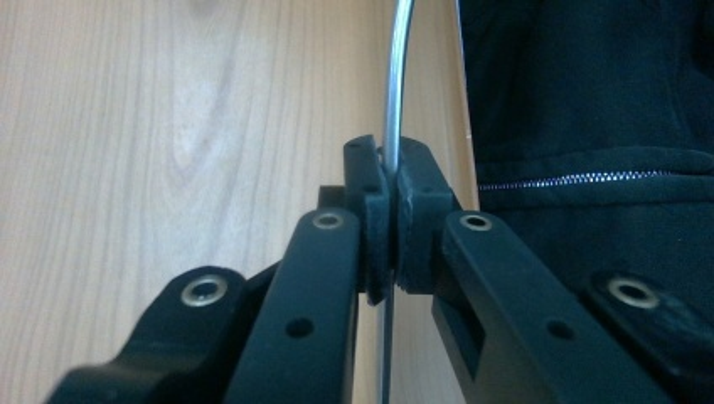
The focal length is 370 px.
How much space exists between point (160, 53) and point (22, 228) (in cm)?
10.7

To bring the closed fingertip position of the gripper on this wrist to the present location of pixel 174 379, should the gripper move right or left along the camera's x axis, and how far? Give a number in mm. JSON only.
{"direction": "left", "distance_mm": 27}

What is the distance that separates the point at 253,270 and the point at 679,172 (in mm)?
198

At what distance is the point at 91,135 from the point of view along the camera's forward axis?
178 millimetres

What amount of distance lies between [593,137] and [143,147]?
22.1 cm

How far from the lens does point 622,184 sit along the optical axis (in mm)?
167

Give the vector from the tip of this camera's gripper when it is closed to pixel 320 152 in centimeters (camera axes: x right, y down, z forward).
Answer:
(-2.3, -2.1, 7.9)

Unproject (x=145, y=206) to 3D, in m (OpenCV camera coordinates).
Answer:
(-0.100, 0.002, 0.171)

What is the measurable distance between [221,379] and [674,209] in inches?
7.77

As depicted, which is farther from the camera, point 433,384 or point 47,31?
point 47,31

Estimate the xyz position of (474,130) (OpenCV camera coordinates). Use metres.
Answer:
(0.070, -0.043, 0.219)

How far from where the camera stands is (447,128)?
0.643 feet

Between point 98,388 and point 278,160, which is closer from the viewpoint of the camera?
point 98,388

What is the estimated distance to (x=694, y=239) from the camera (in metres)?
0.164

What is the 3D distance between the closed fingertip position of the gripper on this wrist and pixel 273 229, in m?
0.082

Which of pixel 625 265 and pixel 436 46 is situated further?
pixel 436 46

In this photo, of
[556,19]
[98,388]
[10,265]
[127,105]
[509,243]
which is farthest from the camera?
[556,19]

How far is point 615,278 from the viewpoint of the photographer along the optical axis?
2.45 inches

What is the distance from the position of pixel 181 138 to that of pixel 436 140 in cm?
13.1

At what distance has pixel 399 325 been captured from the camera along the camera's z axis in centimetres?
16.8

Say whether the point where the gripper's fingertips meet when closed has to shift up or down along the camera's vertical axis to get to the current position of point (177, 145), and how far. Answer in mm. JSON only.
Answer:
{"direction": "up", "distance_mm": 24}

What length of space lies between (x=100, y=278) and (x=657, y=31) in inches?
11.89

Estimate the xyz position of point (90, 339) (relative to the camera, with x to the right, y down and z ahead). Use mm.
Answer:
(-114, 58, 155)

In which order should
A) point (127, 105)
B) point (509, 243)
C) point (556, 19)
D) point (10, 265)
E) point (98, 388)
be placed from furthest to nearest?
point (556, 19)
point (127, 105)
point (10, 265)
point (509, 243)
point (98, 388)

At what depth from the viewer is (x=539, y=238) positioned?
19.3 cm

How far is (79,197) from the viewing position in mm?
169

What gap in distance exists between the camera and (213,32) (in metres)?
0.200
